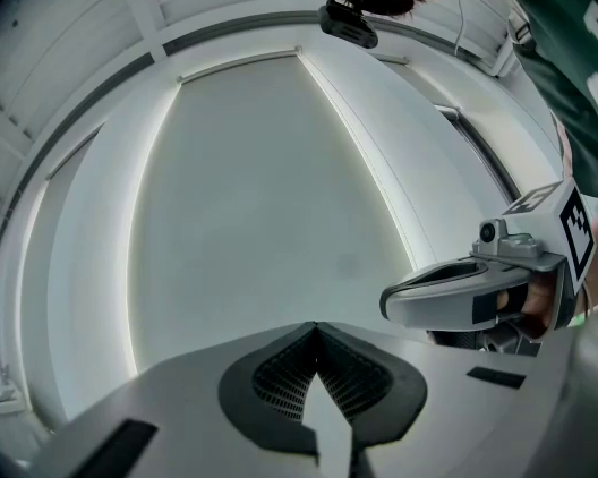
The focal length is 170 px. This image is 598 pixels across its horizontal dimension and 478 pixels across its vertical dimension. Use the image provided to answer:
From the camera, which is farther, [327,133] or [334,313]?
[327,133]

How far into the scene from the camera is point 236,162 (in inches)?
18.97

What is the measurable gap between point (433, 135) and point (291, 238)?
376mm

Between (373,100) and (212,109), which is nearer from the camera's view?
(373,100)

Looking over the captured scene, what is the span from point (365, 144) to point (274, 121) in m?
0.325

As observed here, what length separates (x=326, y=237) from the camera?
38.8 cm

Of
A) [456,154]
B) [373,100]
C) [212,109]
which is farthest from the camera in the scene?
[212,109]

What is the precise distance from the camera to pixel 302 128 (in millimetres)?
512

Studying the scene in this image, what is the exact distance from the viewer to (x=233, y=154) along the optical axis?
0.494 m

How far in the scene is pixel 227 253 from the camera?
1.291ft

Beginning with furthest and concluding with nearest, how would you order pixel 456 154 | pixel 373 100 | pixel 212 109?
1. pixel 212 109
2. pixel 373 100
3. pixel 456 154

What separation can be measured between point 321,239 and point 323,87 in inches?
26.56

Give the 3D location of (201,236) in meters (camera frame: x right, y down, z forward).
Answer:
(-0.251, -0.008, 0.412)

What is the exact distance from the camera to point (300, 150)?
0.480 m

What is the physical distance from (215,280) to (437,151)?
0.539 metres

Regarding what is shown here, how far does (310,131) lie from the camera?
505mm

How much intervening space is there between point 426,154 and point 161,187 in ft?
2.406

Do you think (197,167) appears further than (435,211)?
Yes

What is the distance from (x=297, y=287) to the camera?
1.181 ft

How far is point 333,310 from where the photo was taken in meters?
0.340

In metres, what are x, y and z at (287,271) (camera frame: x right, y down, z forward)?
(-0.027, 0.071, 0.372)

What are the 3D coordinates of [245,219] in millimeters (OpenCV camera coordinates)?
(-134, -49, 418)

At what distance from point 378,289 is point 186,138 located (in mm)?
813
